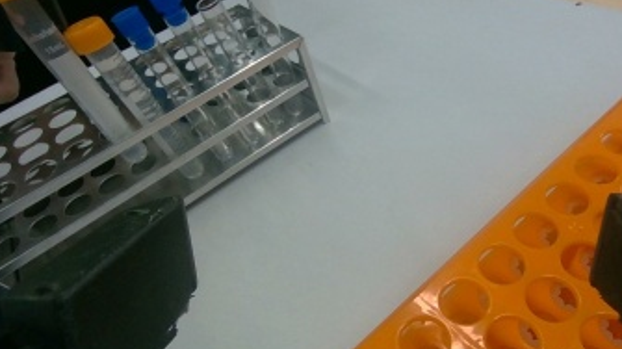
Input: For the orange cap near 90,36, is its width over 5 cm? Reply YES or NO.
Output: NO
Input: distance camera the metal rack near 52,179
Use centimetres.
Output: 22.6 cm, roughly.
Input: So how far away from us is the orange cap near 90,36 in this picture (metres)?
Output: Roughly 0.208 m.
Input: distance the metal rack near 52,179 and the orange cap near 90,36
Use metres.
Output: It's about 0.082 m.
